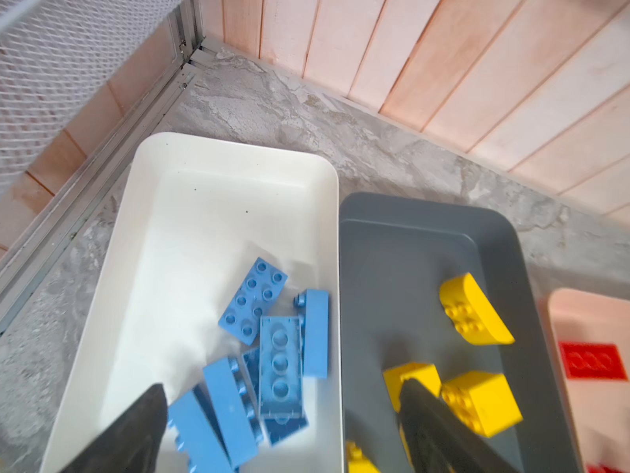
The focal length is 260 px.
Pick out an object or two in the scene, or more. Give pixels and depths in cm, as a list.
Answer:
- white tray (199, 172): 26.1 cm
- blue legos (280, 365): 19.9 cm

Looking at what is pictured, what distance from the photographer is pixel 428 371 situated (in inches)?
8.63

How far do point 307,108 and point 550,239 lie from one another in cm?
33.4

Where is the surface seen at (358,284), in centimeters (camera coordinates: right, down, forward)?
(4.1, 4.6, 27.0)

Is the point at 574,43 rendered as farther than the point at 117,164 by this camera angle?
Yes

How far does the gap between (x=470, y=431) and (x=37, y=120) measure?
0.197 m

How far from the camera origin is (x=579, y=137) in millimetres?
360

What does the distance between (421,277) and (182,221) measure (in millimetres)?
250

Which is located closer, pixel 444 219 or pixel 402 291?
pixel 402 291

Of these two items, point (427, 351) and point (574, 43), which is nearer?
point (427, 351)

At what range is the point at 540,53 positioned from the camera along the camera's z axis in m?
0.305

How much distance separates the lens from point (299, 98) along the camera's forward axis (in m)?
0.347

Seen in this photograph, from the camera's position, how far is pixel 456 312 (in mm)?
270

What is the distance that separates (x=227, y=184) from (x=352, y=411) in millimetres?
231

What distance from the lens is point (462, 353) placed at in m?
0.271

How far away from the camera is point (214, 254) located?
0.243 m

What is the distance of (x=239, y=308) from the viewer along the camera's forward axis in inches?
8.35

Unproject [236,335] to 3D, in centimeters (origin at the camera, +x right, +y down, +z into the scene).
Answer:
(-6.4, 7.5, 20.6)
